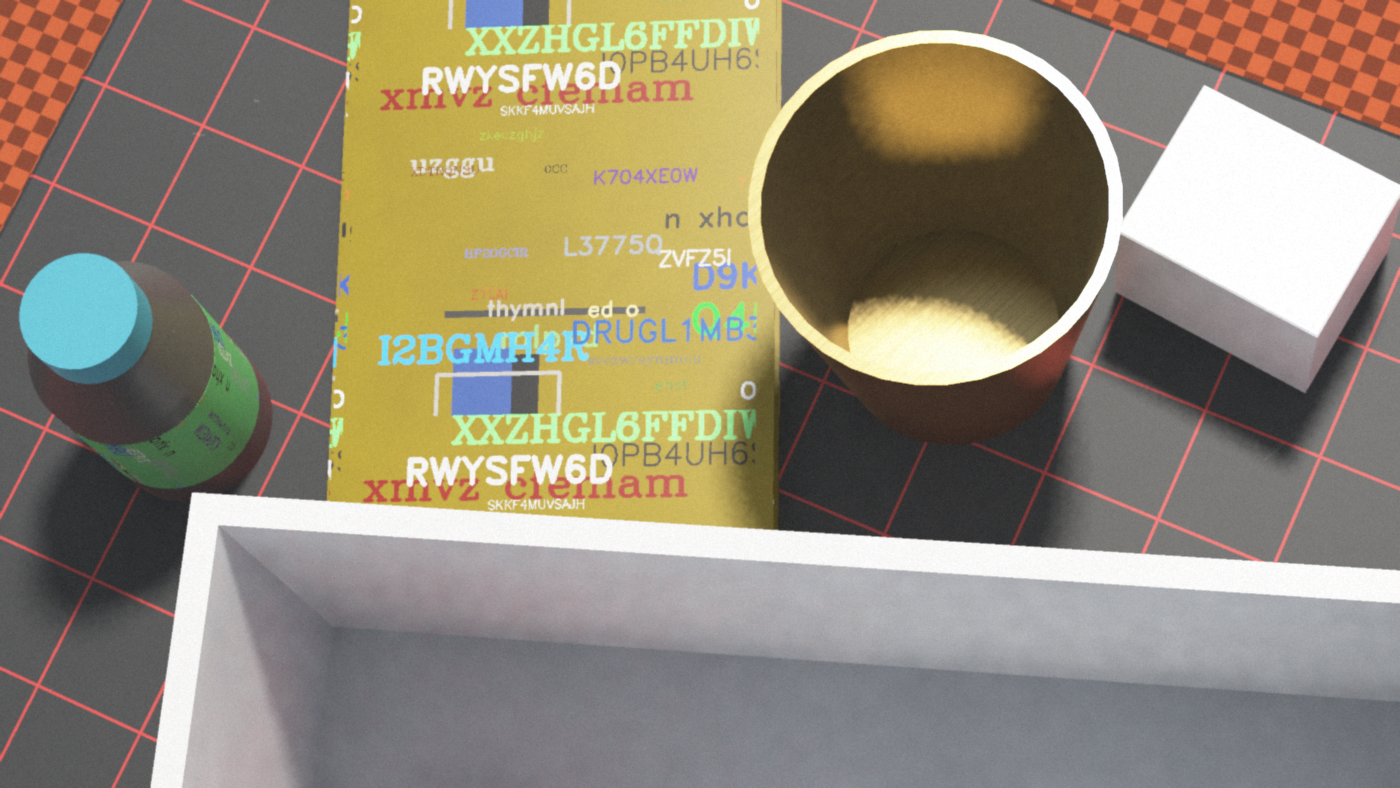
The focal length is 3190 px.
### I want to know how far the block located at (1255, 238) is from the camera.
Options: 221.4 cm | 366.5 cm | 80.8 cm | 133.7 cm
80.8 cm

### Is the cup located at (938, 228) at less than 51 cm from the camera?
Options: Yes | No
No

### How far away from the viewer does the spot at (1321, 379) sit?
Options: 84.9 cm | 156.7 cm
84.9 cm

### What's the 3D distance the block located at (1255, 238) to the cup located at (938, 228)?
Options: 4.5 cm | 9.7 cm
9.7 cm

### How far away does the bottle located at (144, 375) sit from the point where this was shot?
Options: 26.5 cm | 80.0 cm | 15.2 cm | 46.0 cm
80.0 cm

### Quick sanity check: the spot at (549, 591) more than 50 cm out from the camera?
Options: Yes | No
Yes

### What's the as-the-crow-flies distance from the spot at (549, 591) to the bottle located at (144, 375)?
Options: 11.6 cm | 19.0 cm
11.6 cm

